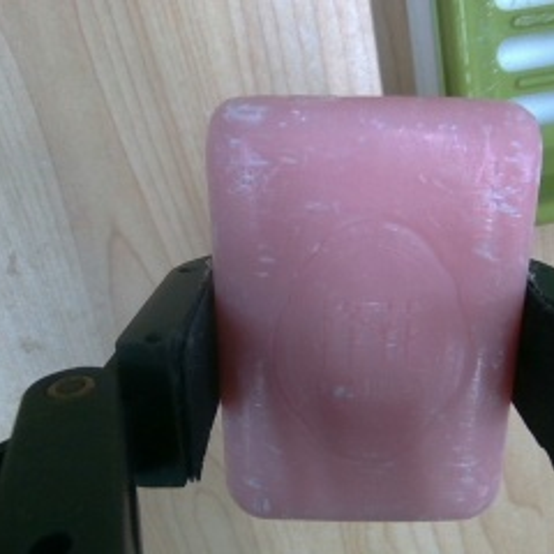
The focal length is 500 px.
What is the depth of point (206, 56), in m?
0.145
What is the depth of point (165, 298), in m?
0.075
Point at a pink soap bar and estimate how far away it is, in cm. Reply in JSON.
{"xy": [375, 190], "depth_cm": 6.2}
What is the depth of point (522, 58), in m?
0.150
